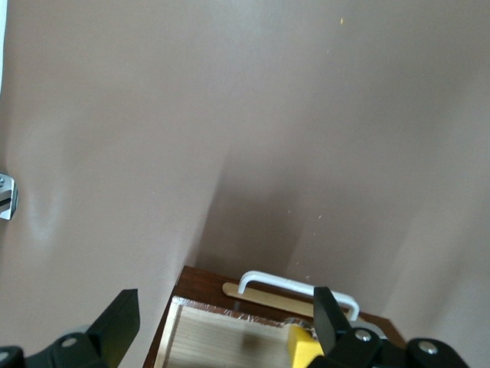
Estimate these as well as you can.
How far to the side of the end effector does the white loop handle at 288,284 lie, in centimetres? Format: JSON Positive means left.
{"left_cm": -6.7}
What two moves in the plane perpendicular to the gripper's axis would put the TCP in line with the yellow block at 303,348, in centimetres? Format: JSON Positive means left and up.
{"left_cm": -8.7, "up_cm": -17.9}
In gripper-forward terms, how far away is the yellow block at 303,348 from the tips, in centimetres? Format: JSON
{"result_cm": 20.2}
